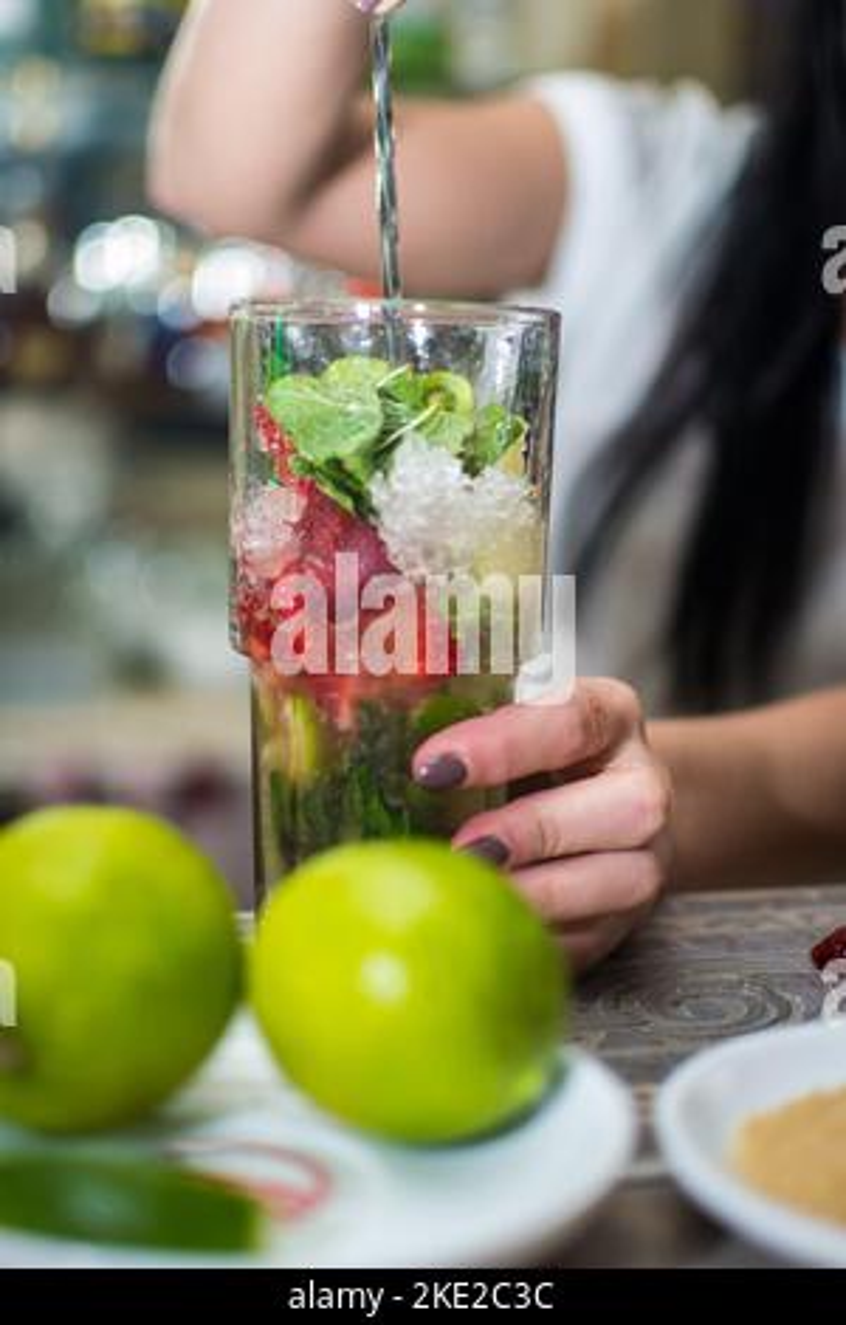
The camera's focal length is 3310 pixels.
Prompt: Looking at the tall drinking glass at 384,551, how wide is it?
Response: 7 cm.

Prompt: How wide is the green lime at 410,990, for grasping purposes?
Response: 6 cm.

Prompt: Estimate the distance between the camera and the tall drinking glass at 384,551.
Response: 77 cm.

Prompt: If you stretched a string from the green lime at 410,990 straight to the tall drinking glass at 384,551, how long would it be?
Response: 17 cm.

